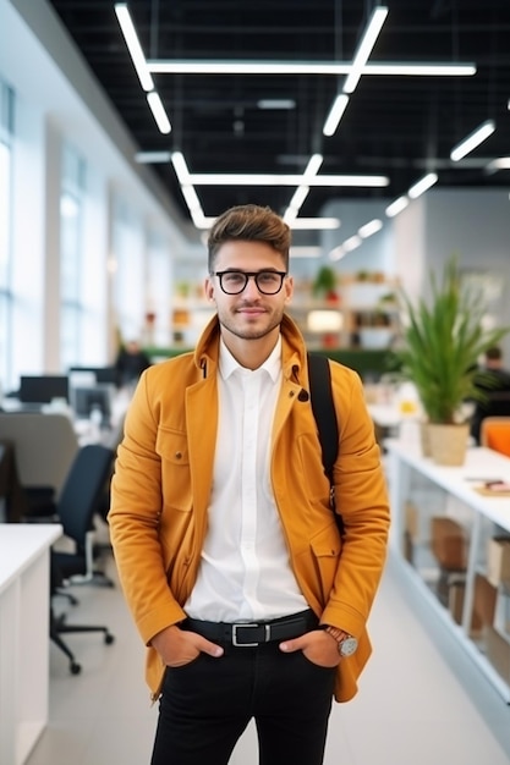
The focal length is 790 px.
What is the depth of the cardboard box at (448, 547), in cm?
420.7
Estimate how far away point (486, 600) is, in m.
3.527
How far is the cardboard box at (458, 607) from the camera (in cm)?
391.5
